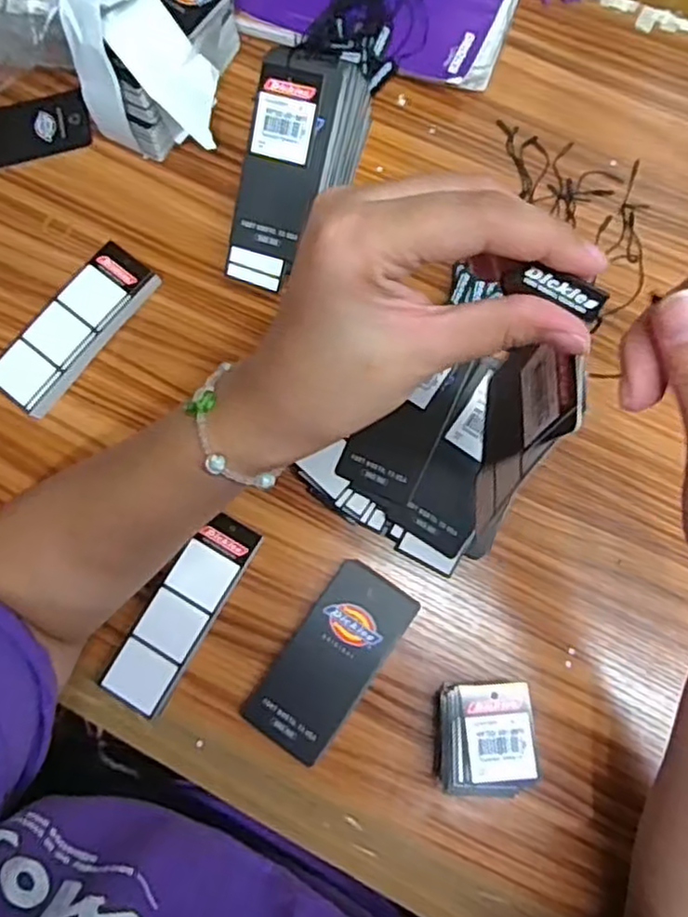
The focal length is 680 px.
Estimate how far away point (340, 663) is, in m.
0.393
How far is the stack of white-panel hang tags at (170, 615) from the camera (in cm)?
40.1
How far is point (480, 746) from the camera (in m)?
0.362
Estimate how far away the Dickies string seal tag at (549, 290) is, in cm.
20.3
